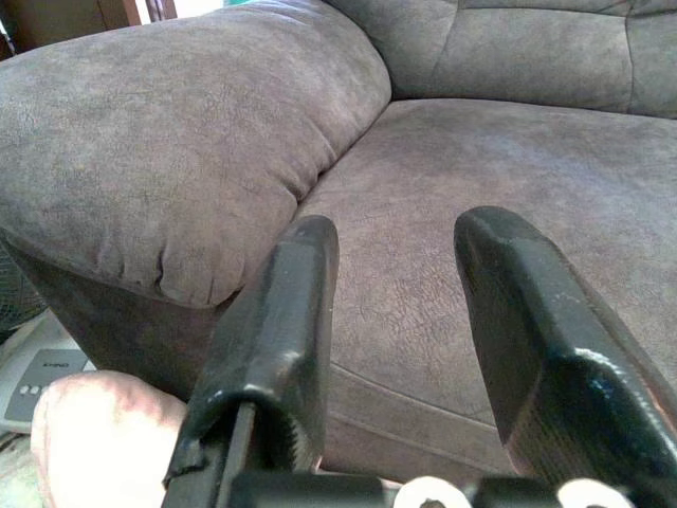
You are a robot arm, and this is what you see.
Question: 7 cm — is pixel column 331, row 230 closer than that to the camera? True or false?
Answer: false

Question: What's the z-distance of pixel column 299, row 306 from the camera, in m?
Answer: 0.062 m

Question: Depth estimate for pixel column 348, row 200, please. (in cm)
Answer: 39.7 cm

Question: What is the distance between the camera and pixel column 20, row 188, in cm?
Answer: 26.5 cm

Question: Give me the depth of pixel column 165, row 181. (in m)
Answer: 0.280 m

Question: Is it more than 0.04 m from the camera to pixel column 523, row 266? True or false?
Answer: true

